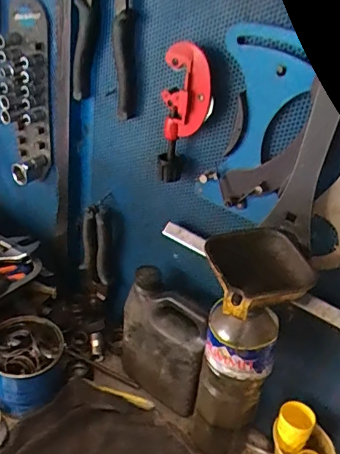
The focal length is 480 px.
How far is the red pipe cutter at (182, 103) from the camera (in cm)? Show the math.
Edge pixels: (182, 40), (177, 180)
Physical span parallel to the image plane ≈ 15.1 cm
Span in the image = √((182 - 177)² + (180 - 40)²) = 140 px
Distance = focal length × physical span / span in the image = 480 × 15.1 / 140 = 51.8 cm
